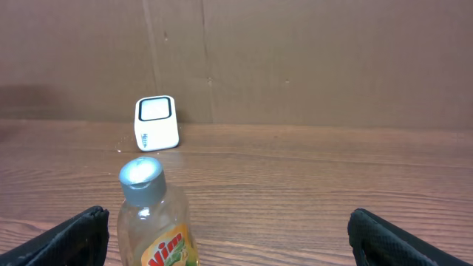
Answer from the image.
Suppose someone nudged the white barcode scanner farther from the gripper. In the camera's view, would it shift left or right?
Answer: Left.
If this were one lens of a stereo pair, which would show the smaller disparity between left and right images: the bottle at (157,242) or the white barcode scanner?
Answer: The white barcode scanner.
From the camera's own point of view, is the white barcode scanner toward its left or right?
Answer: Left.
If objects were handed over in order from the top of the image to the bottom, which of the white barcode scanner or the bottle at (157,242) would be handed over last?
Answer: The bottle.
Which half of the photo could you skip when looking for the bottle at (157,242), left or right?
Answer: Right.
